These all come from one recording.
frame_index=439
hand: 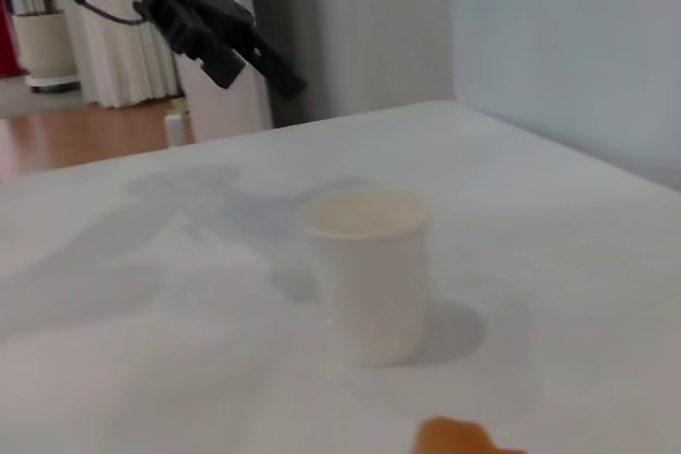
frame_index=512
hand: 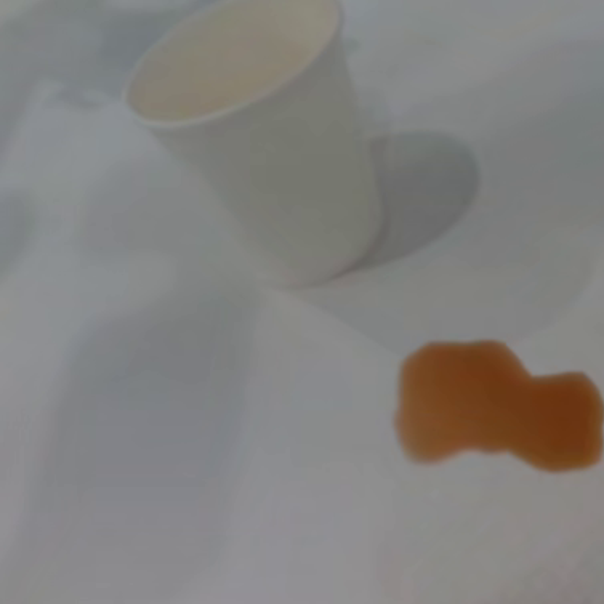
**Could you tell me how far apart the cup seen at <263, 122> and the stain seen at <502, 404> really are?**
107 mm

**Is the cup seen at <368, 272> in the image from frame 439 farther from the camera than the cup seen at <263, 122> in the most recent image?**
yes

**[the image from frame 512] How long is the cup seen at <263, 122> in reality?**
99 mm

